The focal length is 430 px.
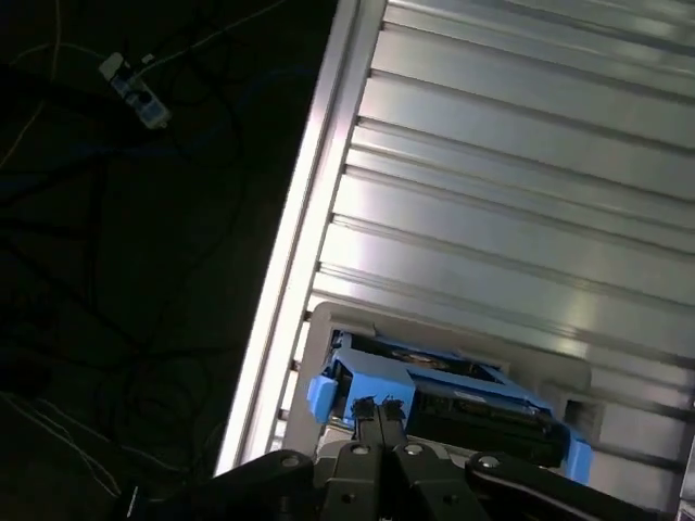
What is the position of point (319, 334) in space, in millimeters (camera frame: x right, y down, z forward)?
(-21, 52, 323)

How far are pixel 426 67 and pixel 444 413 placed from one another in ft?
0.881

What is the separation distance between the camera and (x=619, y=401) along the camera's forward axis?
1.074 feet

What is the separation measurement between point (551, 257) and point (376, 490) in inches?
11.37

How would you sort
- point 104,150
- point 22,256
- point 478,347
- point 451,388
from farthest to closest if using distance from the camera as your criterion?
point 104,150 → point 22,256 → point 478,347 → point 451,388

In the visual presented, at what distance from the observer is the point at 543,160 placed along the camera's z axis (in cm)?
33.2

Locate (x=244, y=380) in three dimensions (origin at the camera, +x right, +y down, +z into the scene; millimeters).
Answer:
(-79, 89, 332)

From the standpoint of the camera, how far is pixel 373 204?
1.096ft

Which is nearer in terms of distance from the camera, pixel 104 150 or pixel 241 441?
pixel 241 441

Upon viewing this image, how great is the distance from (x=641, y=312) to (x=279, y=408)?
0.948 ft

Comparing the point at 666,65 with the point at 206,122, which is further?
the point at 206,122

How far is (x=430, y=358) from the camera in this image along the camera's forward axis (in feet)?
0.930

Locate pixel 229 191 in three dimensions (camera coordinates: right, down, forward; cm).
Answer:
(-31.5, -19.8, 114.8)

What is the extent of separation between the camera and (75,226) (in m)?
1.136

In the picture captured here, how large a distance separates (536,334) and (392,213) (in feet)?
0.477

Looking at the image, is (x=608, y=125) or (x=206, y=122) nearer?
(x=608, y=125)

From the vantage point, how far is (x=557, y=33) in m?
0.334

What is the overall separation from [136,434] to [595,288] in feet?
3.946

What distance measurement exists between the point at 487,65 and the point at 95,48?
47.73 inches

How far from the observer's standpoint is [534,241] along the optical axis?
0.331 meters

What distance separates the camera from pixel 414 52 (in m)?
0.336

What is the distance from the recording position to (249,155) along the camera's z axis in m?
1.151

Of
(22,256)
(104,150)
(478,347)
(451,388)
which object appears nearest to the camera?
(451,388)
